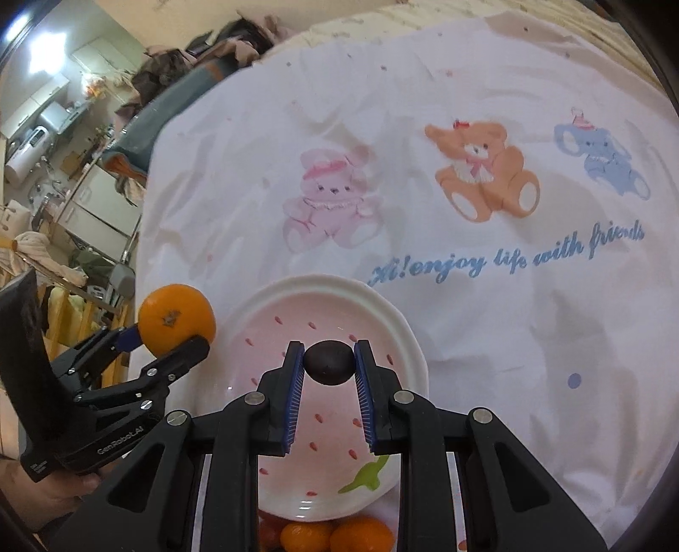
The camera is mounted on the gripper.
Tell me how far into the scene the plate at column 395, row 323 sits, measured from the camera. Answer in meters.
around 0.175 m
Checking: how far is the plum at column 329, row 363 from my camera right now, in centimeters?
around 10.9 cm
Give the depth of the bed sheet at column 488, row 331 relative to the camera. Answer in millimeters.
around 151 mm
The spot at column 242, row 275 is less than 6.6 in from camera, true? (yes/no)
no
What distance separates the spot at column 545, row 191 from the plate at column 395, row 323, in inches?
around 6.9 in
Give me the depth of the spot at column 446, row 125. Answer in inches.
around 9.0 in
